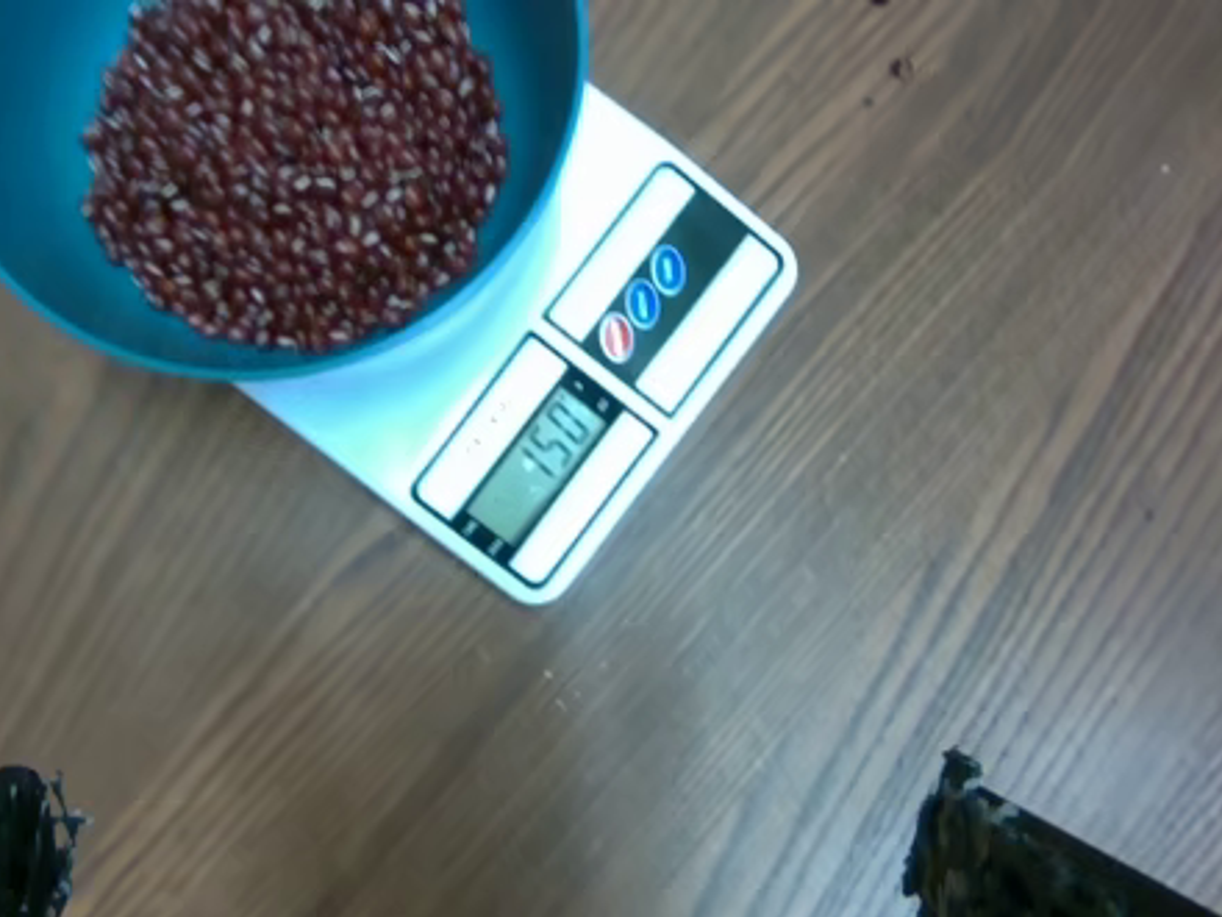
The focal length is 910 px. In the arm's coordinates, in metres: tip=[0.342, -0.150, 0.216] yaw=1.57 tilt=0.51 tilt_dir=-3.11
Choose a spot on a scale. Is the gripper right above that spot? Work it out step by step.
Scale: pixel (504, 426)
Where the gripper would land: (504, 634)
Offset right in the picture ≈ -0.001 m
Offset up in the picture ≈ 0.070 m
Picture right, in the arm's axes = (cos(yaw), sin(yaw)) = (cos(1.57), sin(1.57)) = (0.001, 1.000)
Picture up, in the arm's axes = (-sin(yaw), cos(yaw)) = (-1.000, 0.001)
Move = offset right × picture right + offset up × picture up = -0.001 × (0.001, 1.000) + 0.070 × (-1.000, 0.001) = (-0.070, -0.001) m
Goal = tip + move = (0.342, -0.150) + (-0.070, -0.001) = (0.272, -0.151) m
Length of the move = √((-0.070)² + (-0.001)²) = 0.070 m
Lined up (within 0.02 m)? 0.070 ≥ 0.02, so no
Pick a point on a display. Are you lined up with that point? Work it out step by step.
Display: pixel (529, 476)
Where the gripper would land: (504, 634)
Offset right in the picture ≈ 0.007 m
Offset up in the picture ≈ 0.054 m
Picture right, in the arm's axes = (cos(yaw), sin(yaw)) = (cos(1.57), sin(1.57)) = (0.001, 1.000)
Picture up, in the arm's axes = (-sin(yaw), cos(yaw)) = (-1.000, 0.001)
Move = offset right × picture right + offset up × picture up = 0.007 × (0.001, 1.000) + 0.054 × (-1.000, 0.001) = (-0.054, 0.007) m
Goal = tip + move = (0.342, -0.150) + (-0.054, 0.007) = (0.288, -0.143) m
Length of the move = √((-0.054)² + 0.007²) = 0.054 m
Lined up (within 0.02 m)? 0.054 ≥ 0.02, so no
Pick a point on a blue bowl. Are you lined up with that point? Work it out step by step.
Blue bowl: pixel (9, 56)
Where the gripper would land: (504, 634)
Offset right in the picture ≈ -0.140 m
Offset up in the picture ≈ 0.164 m
Picture right, in the arm's axes = (cos(yaw), sin(yaw)) = (cos(1.57), sin(1.57)) = (0.001, 1.000)
Picture up, in the arm's axes = (-sin(yaw), cos(yaw)) = (-1.000, 0.001)
Move = offset right × picture right + offset up × picture up = -0.140 × (0.001, 1.000) + 0.164 × (-1.000, 0.001) = (-0.164, -0.140) m
Goal = tip + move = (0.342, -0.150) + (-0.164, -0.140) = (0.178, -0.290) m
Length of the move = √((-0.164)² + (-0.140)²) = 0.216 m
Lined up (within 0.02 m)? 0.216 ≥ 0.02, so no
